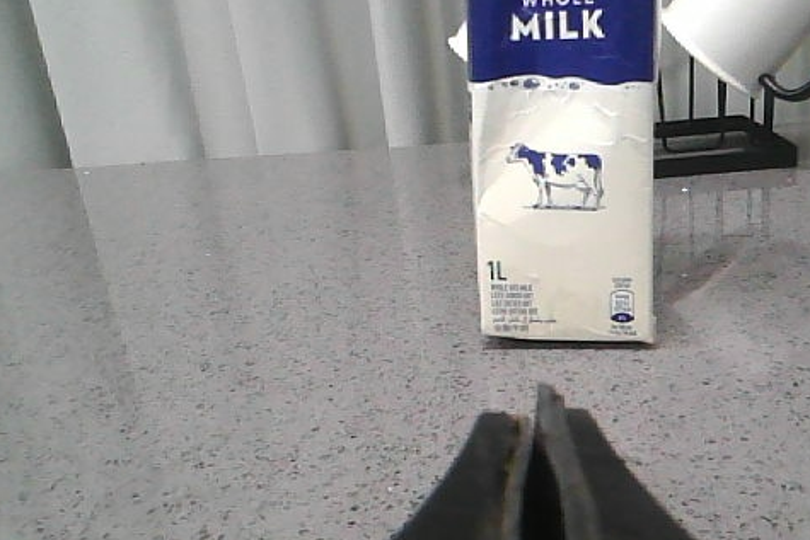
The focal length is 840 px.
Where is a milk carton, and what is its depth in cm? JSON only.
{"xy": [563, 125], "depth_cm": 32.4}
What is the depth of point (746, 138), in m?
0.654
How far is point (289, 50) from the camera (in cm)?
73.5
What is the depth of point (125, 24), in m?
0.725
